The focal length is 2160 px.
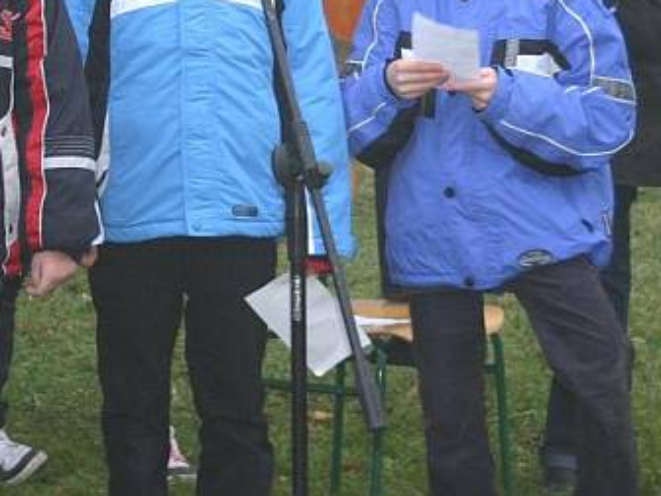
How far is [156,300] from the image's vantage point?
4.67m

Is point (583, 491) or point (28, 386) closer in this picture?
point (583, 491)

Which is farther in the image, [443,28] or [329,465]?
[329,465]

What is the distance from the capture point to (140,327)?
185 inches

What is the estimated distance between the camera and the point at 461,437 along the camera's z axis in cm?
483

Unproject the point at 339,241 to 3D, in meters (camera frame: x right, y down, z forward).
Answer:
(0.02, -0.01, 4.47)

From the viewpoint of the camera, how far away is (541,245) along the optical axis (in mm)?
4671

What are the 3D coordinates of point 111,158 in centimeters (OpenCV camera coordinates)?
(-47, -19, 461)

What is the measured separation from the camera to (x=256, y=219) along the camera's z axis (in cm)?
458

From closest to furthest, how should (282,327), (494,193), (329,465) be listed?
1. (282,327)
2. (494,193)
3. (329,465)

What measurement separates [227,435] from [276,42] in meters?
1.26

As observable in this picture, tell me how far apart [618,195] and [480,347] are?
0.89m

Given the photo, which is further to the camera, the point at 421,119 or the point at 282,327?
the point at 421,119

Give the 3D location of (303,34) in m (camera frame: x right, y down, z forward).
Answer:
(-0.06, -0.46, 4.60)

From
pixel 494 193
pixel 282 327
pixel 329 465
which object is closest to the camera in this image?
pixel 282 327

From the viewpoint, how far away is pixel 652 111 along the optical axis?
546 cm

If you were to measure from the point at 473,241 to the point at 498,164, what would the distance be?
0.57ft

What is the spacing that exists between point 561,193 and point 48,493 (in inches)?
71.5

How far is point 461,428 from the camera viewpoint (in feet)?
15.9

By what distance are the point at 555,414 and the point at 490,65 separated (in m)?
1.44

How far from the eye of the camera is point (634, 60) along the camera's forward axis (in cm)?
541

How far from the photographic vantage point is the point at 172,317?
4713mm

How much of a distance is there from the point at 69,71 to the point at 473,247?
38.8 inches
